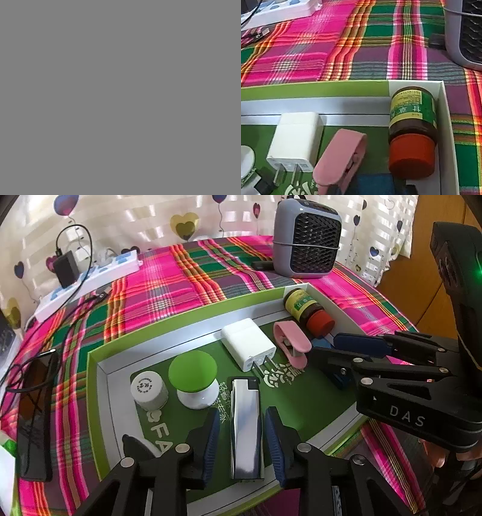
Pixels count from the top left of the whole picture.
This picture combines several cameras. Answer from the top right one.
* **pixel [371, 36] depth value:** 11.1 inches.
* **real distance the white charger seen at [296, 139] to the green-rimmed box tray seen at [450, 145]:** 3.8 inches.
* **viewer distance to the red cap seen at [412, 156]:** 4.7 inches.
